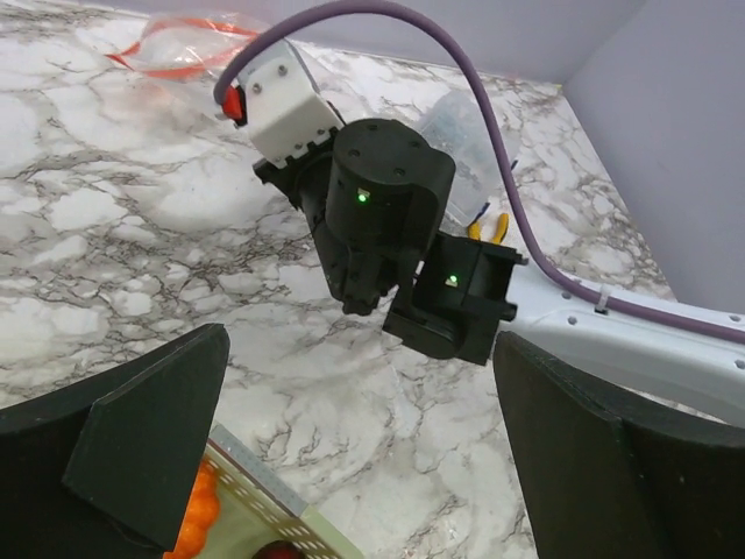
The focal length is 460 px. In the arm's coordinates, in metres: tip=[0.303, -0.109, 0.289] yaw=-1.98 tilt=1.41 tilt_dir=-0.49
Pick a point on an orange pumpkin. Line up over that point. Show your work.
Orange pumpkin: pixel (203, 509)
Where the gripper would land: (238, 442)
Error right in the image ≈ -0.012 m
Error up in the image ≈ -0.039 m
Image right, in the arm's axes = (cos(yaw), sin(yaw)) = (cos(-1.98), sin(-1.98)) = (-0.398, -0.917)
Image up, in the arm's axes = (-sin(yaw), cos(yaw)) = (0.917, -0.398)
Move = error right × image right + error up × image up = -0.012 × (-0.398, -0.917) + (-0.039) × (0.917, -0.398) = (-0.031, 0.027) m
Goal = tip + move = (0.303, -0.109) + (-0.031, 0.027) = (0.272, -0.082) m
Distance to move = √((-0.031)² + 0.027²) = 0.041 m
Already lined up (within 0.02 m)? 0.041 ≥ 0.02, so no
